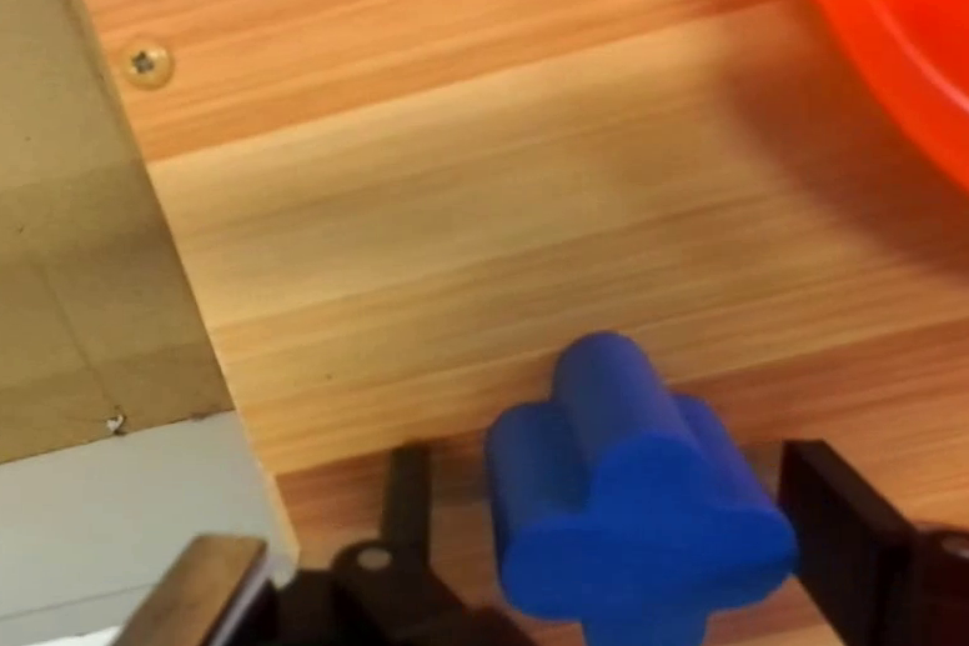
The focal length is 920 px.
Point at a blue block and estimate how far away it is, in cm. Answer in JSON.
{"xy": [637, 531], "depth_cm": 13.0}
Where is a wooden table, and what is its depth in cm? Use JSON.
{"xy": [463, 245], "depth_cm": 15.0}
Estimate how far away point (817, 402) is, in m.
0.162
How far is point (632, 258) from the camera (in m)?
0.151
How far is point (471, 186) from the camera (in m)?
0.146
